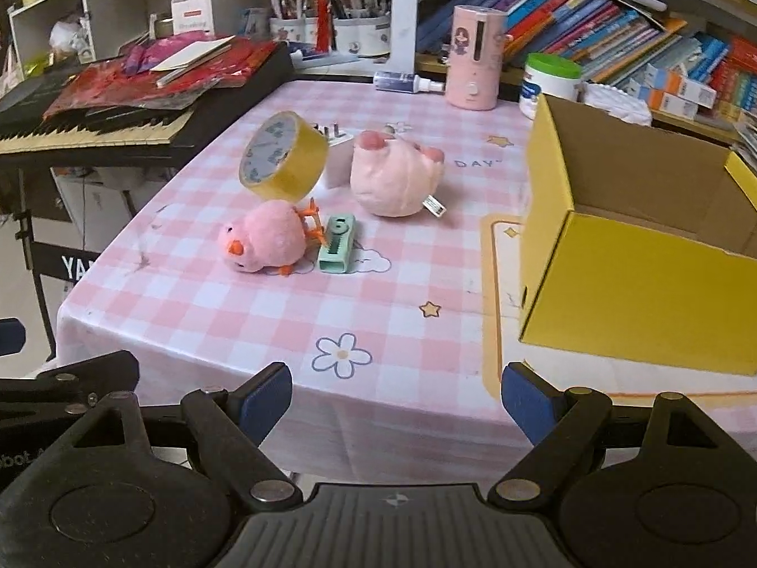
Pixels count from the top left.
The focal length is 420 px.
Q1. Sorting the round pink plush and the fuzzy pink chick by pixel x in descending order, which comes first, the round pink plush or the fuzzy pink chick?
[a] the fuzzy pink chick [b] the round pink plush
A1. [b]

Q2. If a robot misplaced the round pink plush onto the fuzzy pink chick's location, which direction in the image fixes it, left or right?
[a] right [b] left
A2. [a]

